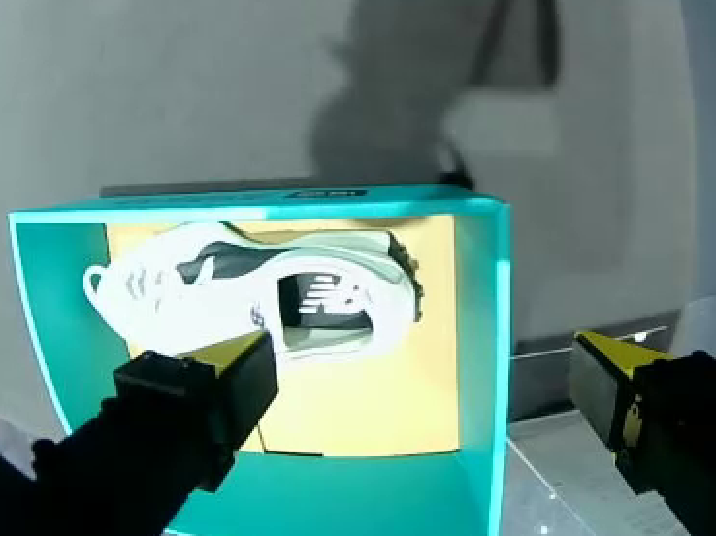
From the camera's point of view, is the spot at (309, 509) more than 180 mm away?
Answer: yes
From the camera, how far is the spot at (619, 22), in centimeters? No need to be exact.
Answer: Its depth is about 30 cm.
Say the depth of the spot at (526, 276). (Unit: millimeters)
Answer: Somewhere near 369 mm.
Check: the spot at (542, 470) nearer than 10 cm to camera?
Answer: no
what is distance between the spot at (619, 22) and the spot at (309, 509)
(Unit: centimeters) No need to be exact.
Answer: I'd say 58 cm.
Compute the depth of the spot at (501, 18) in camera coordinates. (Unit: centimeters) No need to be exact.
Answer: The depth is 31 cm.
